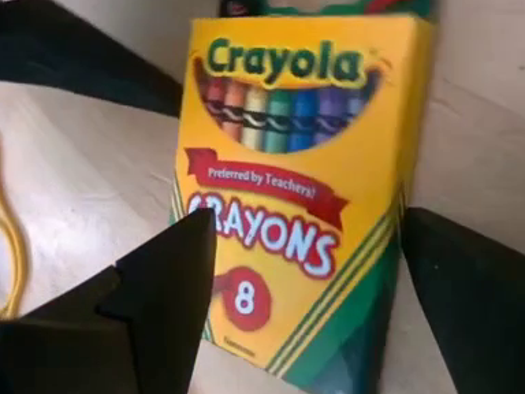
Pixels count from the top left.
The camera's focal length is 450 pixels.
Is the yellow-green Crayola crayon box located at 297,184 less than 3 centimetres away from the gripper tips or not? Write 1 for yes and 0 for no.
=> 1
